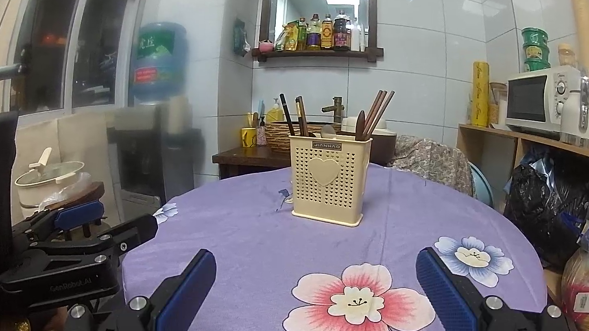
Question: Hey, the place where the chopstick at (366, 135) is: how would the utensil holder at (328, 168) have to move to get there, in the camera's left/right, up/down and forward/back?
Answer: Right by 7.1 cm; up by 6.0 cm; forward by 1.0 cm

Question: From what you can see, is the utensil holder at (328, 168) too wide to fit between fingers opened to 20 cm? Reply YES or NO.
Answer: NO

